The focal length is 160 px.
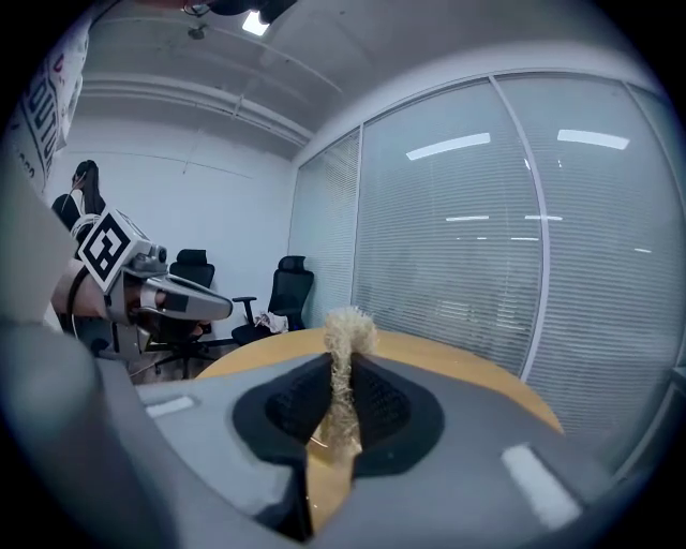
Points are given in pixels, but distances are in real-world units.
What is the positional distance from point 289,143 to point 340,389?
3028mm

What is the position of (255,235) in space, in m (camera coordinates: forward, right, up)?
(1.865, -1.111, 0.462)

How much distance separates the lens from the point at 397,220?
3.252ft

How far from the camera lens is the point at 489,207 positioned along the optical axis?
0.615 meters

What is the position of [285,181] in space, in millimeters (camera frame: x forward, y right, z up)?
(2086, -843, 1300)

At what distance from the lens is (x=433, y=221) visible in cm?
82.7

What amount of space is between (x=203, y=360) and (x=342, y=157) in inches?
100.54

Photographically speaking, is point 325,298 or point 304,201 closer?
point 325,298

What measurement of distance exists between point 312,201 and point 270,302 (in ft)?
3.910

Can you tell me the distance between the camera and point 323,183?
5.186 ft

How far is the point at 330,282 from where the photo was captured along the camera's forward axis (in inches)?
55.68

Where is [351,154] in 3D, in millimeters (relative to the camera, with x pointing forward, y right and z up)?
(1312, 62, 1085)

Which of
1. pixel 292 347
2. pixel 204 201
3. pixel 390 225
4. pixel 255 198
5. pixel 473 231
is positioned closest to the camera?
pixel 292 347

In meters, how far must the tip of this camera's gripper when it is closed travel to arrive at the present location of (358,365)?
0.021

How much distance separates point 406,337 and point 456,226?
25.35 inches

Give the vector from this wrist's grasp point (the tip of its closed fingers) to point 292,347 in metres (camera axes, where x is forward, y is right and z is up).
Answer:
(0.479, -0.197, -0.243)

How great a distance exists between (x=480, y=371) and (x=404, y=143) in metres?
1.388

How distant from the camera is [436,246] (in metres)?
0.814

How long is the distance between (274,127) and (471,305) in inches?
105.99

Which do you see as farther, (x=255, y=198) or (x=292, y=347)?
(x=255, y=198)

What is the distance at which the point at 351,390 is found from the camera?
0.097 m

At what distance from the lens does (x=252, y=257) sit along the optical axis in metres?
1.856

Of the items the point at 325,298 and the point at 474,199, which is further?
the point at 325,298

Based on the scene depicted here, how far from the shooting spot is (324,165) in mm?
1592

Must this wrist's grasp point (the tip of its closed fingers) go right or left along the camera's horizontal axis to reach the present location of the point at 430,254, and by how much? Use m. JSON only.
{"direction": "right", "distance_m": 0.484}

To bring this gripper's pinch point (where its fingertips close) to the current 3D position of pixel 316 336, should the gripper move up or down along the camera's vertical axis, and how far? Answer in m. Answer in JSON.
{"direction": "down", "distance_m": 0.251}

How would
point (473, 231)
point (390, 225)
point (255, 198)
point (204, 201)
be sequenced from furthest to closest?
point (255, 198)
point (204, 201)
point (390, 225)
point (473, 231)
